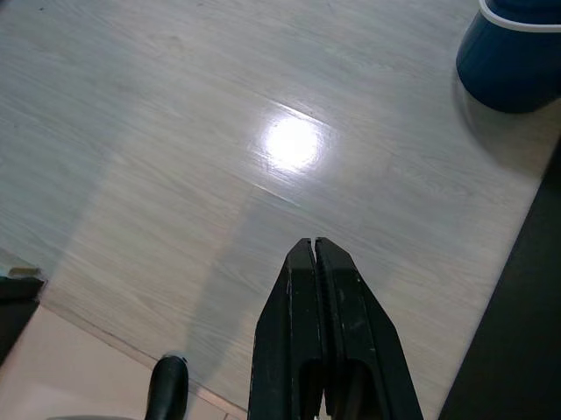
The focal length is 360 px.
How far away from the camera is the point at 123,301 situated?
0.646 m

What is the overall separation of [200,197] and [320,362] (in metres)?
0.632

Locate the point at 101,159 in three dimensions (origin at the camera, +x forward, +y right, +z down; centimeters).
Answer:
(69.9, -35.9, -8.8)

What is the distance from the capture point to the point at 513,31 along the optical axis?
54.0 cm

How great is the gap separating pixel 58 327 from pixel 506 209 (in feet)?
2.781

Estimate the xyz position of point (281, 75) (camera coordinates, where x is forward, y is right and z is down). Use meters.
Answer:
(0.724, -0.001, -0.262)

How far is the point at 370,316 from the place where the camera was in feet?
0.247

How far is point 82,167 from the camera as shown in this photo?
2.286 ft

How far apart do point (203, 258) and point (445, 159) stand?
492 millimetres

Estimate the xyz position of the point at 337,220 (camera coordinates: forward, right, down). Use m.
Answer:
(0.656, 0.103, 0.030)

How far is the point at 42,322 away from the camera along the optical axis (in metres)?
0.643

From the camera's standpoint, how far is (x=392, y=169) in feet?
2.202

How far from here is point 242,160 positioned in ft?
2.255

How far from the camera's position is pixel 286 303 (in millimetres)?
79

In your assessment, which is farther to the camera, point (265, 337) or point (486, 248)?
point (486, 248)

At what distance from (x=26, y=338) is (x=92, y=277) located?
15.4 centimetres

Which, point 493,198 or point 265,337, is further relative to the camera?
point 493,198

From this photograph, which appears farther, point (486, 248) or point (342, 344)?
point (486, 248)

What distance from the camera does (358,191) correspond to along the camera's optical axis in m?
0.665

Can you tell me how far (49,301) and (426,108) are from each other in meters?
0.805

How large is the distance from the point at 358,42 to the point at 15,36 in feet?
2.559
